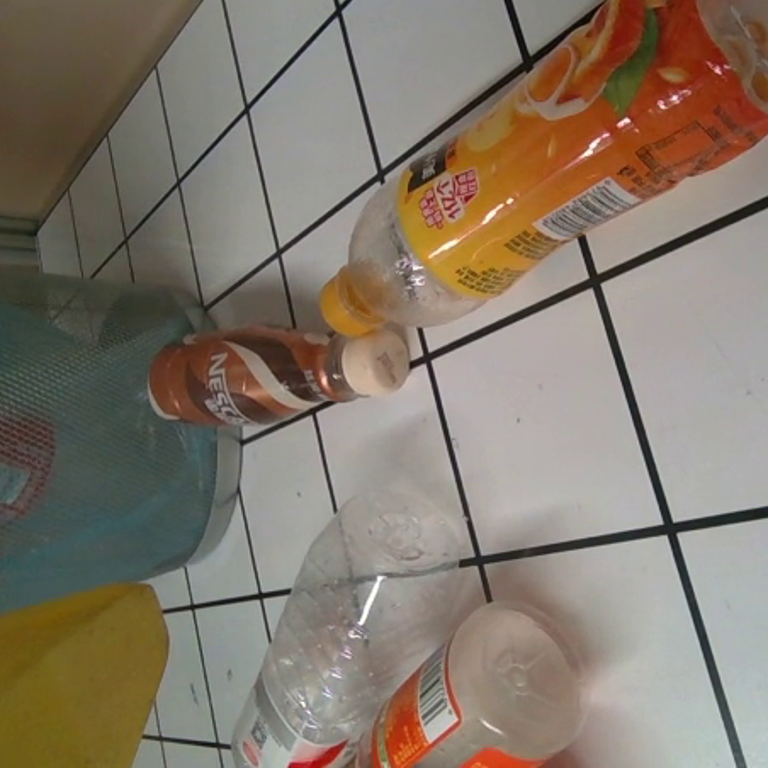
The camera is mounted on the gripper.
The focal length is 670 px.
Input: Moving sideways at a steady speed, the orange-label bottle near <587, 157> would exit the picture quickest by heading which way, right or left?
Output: right
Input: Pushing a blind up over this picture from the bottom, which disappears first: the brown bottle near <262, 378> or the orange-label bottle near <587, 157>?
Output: the brown bottle
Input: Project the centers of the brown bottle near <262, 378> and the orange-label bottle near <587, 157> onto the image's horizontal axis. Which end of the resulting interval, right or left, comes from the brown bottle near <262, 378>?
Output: left
